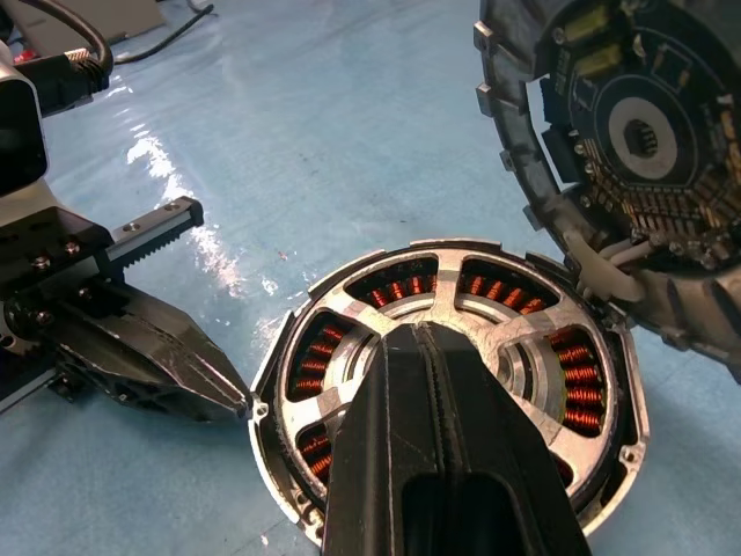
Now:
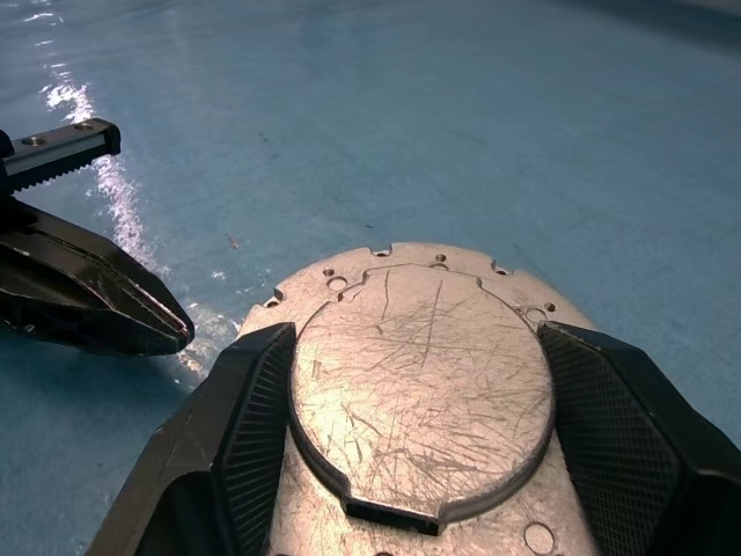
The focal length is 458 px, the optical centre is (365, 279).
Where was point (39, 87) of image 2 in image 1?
[120, 151]
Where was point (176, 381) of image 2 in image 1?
hidden
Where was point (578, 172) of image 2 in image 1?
hidden
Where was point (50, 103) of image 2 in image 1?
[128, 161]
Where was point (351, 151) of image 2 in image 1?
[384, 154]
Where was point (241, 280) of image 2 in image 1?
[291, 287]
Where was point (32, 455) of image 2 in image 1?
[134, 449]
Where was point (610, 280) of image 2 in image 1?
hidden
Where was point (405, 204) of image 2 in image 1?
[437, 195]
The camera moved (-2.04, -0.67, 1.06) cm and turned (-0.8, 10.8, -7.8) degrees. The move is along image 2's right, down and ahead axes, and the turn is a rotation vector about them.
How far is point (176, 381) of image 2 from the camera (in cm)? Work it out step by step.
In image 1: hidden, so can't triangulate
Estimated depth ≈ 14.5 cm
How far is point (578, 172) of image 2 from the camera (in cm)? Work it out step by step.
In image 1: hidden, so can't triangulate
Estimated depth ≈ 23.3 cm
